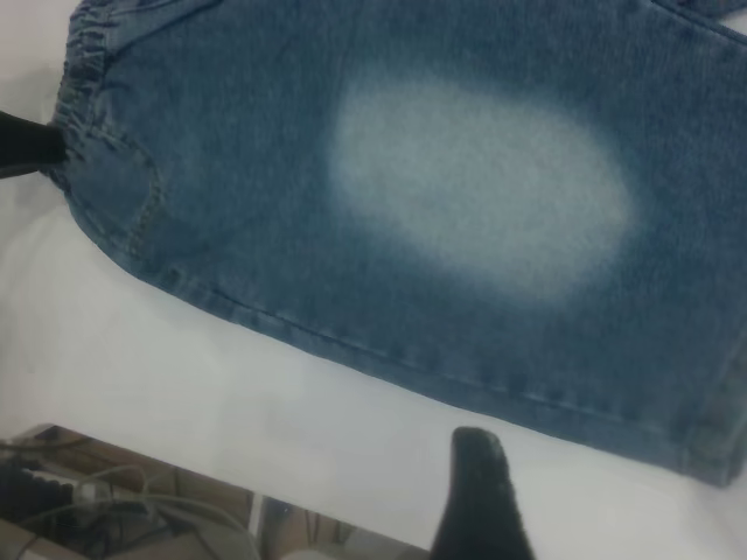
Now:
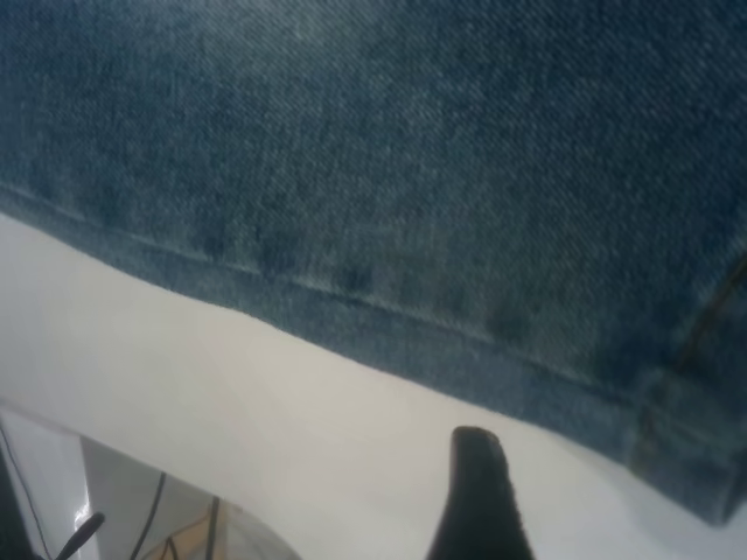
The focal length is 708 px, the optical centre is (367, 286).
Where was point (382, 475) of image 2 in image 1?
[534, 520]
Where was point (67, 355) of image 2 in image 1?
[328, 458]
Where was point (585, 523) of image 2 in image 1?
[646, 536]
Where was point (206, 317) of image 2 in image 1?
[436, 432]
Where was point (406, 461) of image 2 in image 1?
[550, 510]
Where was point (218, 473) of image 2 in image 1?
[422, 530]
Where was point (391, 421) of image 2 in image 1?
[544, 487]
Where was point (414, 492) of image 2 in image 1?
[553, 530]
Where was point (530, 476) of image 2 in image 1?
[619, 512]
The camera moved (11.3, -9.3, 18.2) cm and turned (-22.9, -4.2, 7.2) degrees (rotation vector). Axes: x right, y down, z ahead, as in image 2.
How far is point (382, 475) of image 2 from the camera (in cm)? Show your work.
Same point in image 1: (534, 520)
Lens distortion: small
With the camera's turn undone = (534, 520) rotated by (22.9, 4.2, -7.2) degrees = (592, 206)
Shift in y = 206 - 475 = -269 px
Pixels from centre = 206 - 286 = -80 px
Depth = (focal length × move down - pixels from centre × move ahead) / shift = (708 × (-9.3) - (-80) × 18.2) / (-269) = (-6584.4 - (-1456)) / (-269) = -5128.4 / (-269) = 19.1 cm
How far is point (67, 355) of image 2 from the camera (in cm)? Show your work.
Same point in image 1: (328, 458)
Lens distortion: small
With the camera's turn undone = (328, 458) rotated by (22.9, 4.2, -7.2) degrees = (384, 172)
Shift in x = 384 - 67 = 317 px
Pixels from centre = 384 - 367 = 17 px
Depth = (focal length × move right - pixels from centre × move ahead) / shift = (708 × 11.3 - 17 × 18.2) / 317 = (8000.4 - 309.4) / 317 = 7691 / 317 = 24.3 cm
